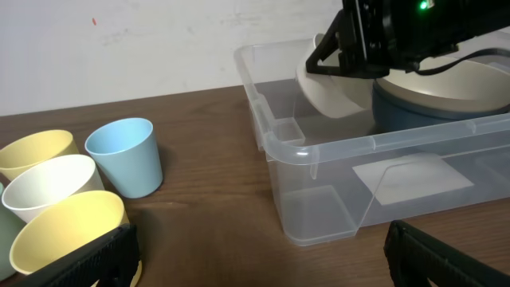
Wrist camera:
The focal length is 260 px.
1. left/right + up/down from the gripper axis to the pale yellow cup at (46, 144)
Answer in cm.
26.3 to the left, then 7.0 down
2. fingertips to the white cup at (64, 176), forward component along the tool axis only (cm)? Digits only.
16.7
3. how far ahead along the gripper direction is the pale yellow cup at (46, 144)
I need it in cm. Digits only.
21.7
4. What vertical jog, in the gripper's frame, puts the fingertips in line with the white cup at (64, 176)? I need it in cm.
8.4 down
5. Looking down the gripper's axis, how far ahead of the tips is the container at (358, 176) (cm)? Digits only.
10.6
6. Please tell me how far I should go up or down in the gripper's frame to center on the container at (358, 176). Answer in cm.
4.4 down
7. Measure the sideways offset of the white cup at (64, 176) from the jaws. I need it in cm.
21.1 to the left
